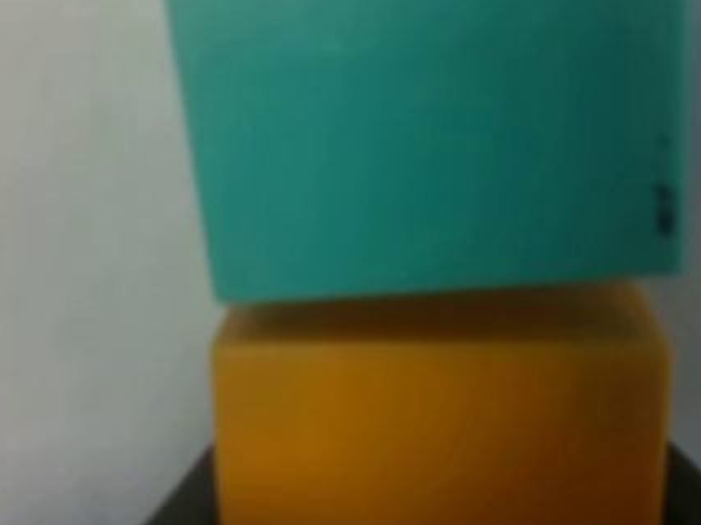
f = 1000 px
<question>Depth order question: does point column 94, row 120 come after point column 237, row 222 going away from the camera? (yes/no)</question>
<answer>Yes.</answer>
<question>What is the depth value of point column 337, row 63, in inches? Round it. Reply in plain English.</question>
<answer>Maybe 3in.</answer>
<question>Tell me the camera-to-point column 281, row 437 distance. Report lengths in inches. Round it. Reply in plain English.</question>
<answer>Around 4in.</answer>
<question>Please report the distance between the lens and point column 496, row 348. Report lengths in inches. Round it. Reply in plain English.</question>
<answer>Close to 4in.</answer>
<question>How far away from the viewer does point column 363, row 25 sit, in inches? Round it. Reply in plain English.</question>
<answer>3in or so.</answer>
